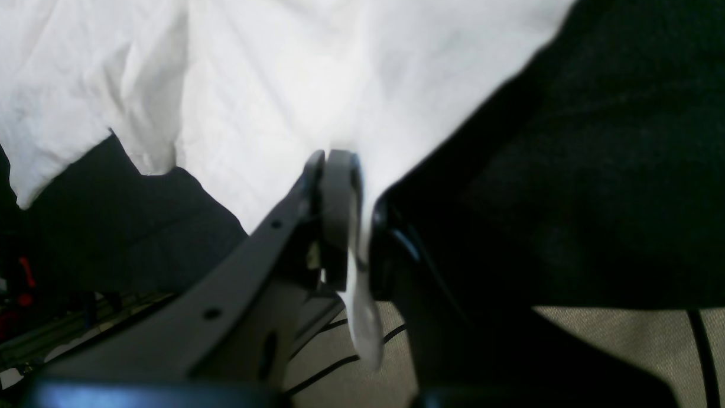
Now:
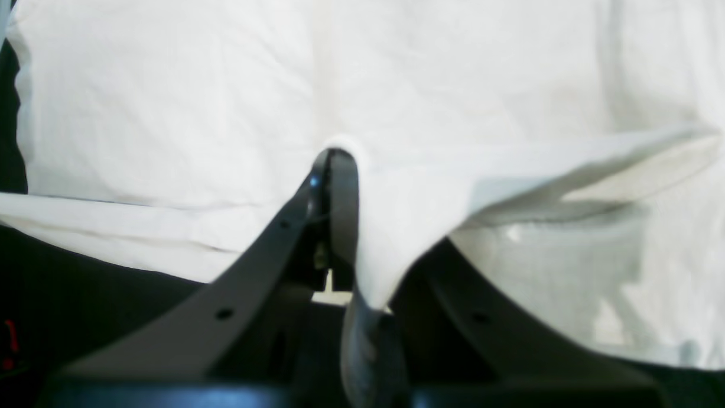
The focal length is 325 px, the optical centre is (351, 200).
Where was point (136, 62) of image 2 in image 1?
out of view
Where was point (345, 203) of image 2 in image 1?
moved
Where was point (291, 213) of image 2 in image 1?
on the gripper
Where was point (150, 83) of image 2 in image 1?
out of view
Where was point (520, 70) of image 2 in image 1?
out of view
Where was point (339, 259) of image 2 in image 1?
on the gripper
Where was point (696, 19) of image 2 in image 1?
out of view
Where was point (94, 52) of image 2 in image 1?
out of view
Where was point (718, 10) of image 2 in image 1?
out of view
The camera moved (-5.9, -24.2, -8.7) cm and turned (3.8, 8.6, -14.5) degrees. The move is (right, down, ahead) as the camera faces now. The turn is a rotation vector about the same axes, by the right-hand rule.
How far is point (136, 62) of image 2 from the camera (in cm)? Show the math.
Same point in image 1: out of view, so can't triangulate
Depth ≈ 29.1 cm
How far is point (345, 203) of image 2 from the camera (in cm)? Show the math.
Same point in image 1: it moved, so can't triangulate
Depth ≈ 9.1 cm
